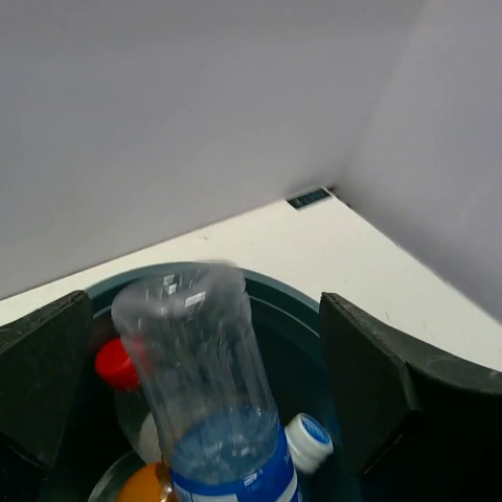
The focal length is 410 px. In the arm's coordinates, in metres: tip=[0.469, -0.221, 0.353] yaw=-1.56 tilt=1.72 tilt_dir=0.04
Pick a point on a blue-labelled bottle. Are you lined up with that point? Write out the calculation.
Blue-labelled bottle: at (210, 464)
Where the gripper would land if lowered vertically: (175, 410)
Error right in the picture ≈ 0.021 m
Error up in the picture ≈ -0.017 m
Picture right, in the arm's axes = (cos(yaw), sin(yaw)) = (cos(-1.56), sin(-1.56)) = (0.011, -1.000)
Picture up, in the arm's axes = (-sin(yaw), cos(yaw)) = (1.000, 0.011)
Move = error right × picture right + error up × picture up = 0.021 × (0.011, -1.000) + (-0.017) × (1.000, 0.011) = (-0.017, -0.021) m
New position = tip + move = (0.469, -0.221) + (-0.017, -0.021) = (0.452, -0.242) m
Distance to move = √((-0.017)² + (-0.021)²) = 0.027 m
Lined up (within 0.02 m)? 0.027 ≥ 0.02, so no
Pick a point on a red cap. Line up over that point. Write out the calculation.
Red cap: at (115, 368)
Where the gripper would land if lowered vertically: (175, 410)
Error right in the picture ≈ -0.037 m
Error up in the picture ≈ 0.047 m
Picture right, in the arm's axes = (cos(yaw), sin(yaw)) = (cos(-1.56), sin(-1.56)) = (0.011, -1.000)
Picture up, in the arm's axes = (-sin(yaw), cos(yaw)) = (1.000, 0.011)
Move = error right × picture right + error up × picture up = -0.037 × (0.011, -1.000) + 0.047 × (1.000, 0.011) = (0.047, 0.038) m
New position = tip + move = (0.469, -0.221) + (0.047, 0.038) = (0.516, -0.183) m
Distance to move = √(0.047² + 0.038²) = 0.060 m
Lined up before the move (within 0.02 m)? 0.060 ≥ 0.02, so no
